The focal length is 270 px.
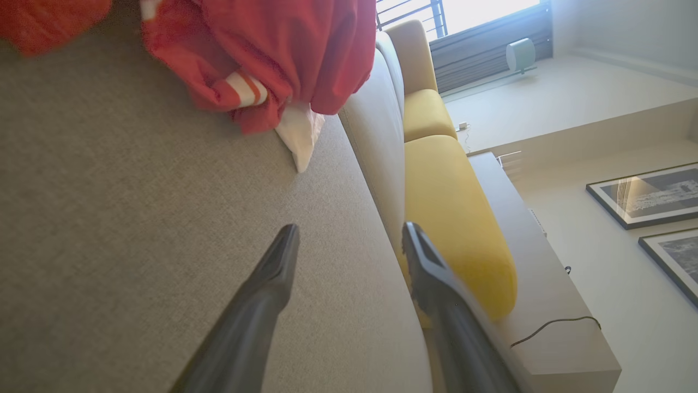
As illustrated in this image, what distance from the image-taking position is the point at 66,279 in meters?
0.10

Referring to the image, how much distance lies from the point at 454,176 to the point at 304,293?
1.16 meters

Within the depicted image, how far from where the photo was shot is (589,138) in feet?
5.88

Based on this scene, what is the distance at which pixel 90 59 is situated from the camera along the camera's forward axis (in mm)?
116

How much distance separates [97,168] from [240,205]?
0.263 feet

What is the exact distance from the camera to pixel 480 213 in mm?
1014

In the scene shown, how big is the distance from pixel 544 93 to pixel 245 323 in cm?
313.6

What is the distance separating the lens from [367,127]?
69.5cm

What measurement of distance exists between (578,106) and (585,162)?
0.47m

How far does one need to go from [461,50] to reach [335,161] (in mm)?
3833

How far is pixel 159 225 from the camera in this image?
0.13m

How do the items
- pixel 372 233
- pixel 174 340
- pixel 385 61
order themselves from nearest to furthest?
pixel 174 340 < pixel 372 233 < pixel 385 61

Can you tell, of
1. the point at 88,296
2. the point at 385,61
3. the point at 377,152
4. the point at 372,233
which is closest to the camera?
the point at 88,296

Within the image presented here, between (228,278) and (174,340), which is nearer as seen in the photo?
(174,340)

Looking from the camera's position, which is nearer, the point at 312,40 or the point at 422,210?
the point at 312,40

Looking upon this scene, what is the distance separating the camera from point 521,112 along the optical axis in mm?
2246

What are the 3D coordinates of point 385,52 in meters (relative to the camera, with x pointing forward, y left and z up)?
(1.723, -0.235, 1.017)

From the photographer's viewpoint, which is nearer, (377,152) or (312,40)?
(312,40)

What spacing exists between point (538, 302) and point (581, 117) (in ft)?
5.38

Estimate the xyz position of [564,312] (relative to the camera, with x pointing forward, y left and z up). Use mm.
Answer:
(882, -735, -356)

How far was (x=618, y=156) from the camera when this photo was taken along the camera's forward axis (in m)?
1.79

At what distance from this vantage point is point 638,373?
0.87 metres

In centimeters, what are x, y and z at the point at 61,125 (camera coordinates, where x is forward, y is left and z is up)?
(10.4, 11.9, 3.4)
